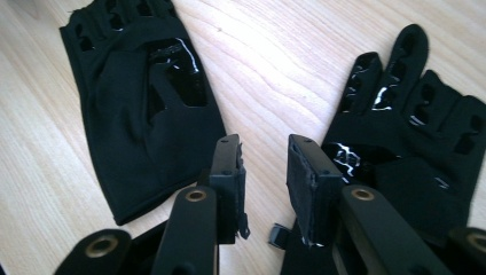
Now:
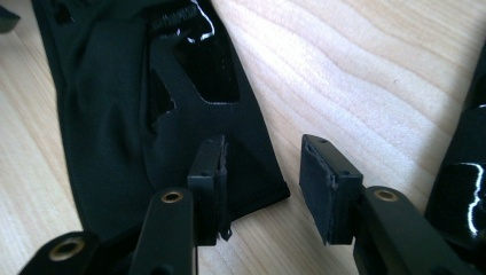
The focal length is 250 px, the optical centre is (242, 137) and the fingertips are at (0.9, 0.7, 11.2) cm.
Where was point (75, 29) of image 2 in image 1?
[95, 54]
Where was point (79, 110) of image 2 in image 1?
[98, 109]
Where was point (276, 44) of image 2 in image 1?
[232, 70]
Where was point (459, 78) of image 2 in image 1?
[338, 96]
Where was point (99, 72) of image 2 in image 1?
[113, 85]
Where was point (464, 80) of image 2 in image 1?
[340, 97]
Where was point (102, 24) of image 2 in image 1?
[116, 53]
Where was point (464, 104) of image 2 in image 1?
[336, 111]
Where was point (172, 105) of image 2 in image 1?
[164, 107]
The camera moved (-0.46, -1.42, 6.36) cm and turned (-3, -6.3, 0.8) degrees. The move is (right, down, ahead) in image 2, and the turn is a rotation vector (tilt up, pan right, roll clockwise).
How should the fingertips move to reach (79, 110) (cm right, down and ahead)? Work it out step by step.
Same point in image 1: (98, 109)
Lens distortion: small
Without the rotation = (98, 109) rotated by (3, 6.3, -0.8) degrees = (131, 99)
Parallax in x = 131 - 79 = 52 px
Pixels from centre = 131 - 242 = -111 px
Depth = (focal length * move right - pixels from centre * move ahead) / parallax = (250 * (-0.46) - (-111) * 6.36) / 52 = (-115 - (-705.96)) / 52 = 590.96 / 52 = 11.4 cm
Right of the camera = (x - centre x) * depth / focal length = (79 - 242) * 11.4 / 250 = -7.4 cm
Down from the camera = (y - centre y) * depth / focal length = (110 - 137) * 11.4 / 250 = -1.2 cm
From the fingertips = (right, down, depth) - fingertips = (-7.4, -1.2, 11.4) - (0.9, 0.7, 11.2) = (-8.3, -1.9, 0.2) cm
Would the fingertips close on that exact spot? no
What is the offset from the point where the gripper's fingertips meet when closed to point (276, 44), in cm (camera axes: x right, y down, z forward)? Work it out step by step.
Same point in image 1: (232, 70)
Lens distortion: small, but the parallax is too slight for a reliable depth
Depth by eye: about 12.8 cm
Right of the camera = (x - centre x) * depth / focal length = (276 - 242) * 12.8 / 250 = 1.7 cm
Down from the camera = (y - centre y) * depth / focal length = (44 - 137) * 12.8 / 250 = -4.8 cm
From the fingertips = (right, down, depth) - fingertips = (1.7, -4.8, 12.8) - (0.9, 0.7, 11.2) = (0.8, -5.5, 1.6) cm
Would the fingertips close on that exact spot? no
